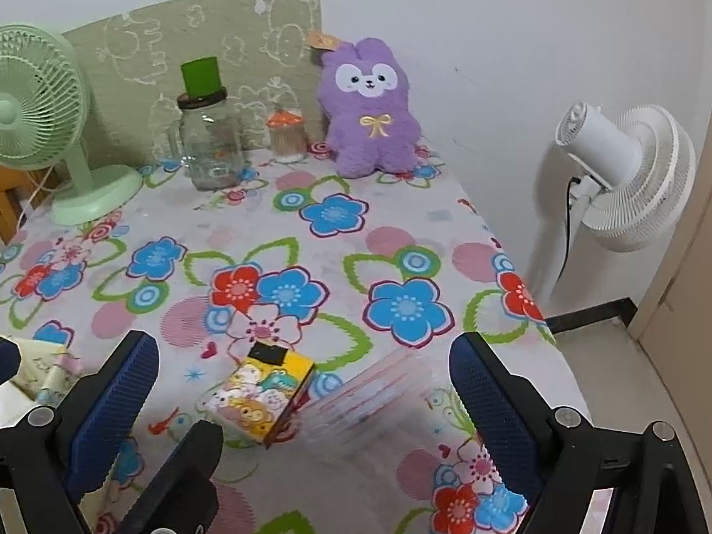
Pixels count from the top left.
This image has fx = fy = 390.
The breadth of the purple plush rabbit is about 12.1 centimetres.
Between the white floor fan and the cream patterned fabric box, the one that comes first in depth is the cream patterned fabric box.
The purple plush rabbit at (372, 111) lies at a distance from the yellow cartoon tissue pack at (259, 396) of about 40.3 centimetres.
